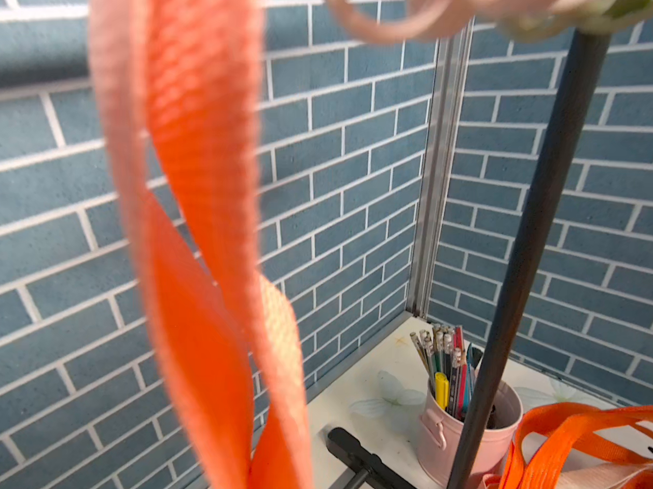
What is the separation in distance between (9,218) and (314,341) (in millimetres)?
450

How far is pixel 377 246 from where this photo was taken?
64.2 cm

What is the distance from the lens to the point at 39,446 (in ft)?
0.879

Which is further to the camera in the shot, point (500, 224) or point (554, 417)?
point (500, 224)

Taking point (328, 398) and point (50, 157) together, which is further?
point (328, 398)

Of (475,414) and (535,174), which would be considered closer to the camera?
(535,174)

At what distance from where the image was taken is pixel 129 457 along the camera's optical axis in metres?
0.346

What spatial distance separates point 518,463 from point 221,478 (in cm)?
46.5

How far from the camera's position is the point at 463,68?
60.9cm

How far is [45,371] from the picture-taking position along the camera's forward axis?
0.854 ft

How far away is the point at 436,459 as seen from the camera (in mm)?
440

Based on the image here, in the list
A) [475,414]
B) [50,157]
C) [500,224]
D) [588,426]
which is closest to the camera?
[50,157]

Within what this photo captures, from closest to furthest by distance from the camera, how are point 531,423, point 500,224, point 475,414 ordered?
point 475,414, point 531,423, point 500,224

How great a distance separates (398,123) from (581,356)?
0.456 metres

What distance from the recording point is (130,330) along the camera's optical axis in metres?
0.314

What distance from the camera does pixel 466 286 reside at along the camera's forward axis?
2.384 ft

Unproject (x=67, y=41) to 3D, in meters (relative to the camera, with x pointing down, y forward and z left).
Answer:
(-0.137, 0.228, 0.185)

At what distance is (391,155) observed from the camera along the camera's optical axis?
0.593m

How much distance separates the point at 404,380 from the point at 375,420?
0.324 ft

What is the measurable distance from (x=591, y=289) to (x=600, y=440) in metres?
0.222

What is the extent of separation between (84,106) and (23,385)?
0.752 feet

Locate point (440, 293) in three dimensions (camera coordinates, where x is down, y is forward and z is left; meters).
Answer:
(0.097, 0.763, -0.218)

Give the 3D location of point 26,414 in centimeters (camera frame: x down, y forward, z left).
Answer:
(14.3, 25.4, 26.9)
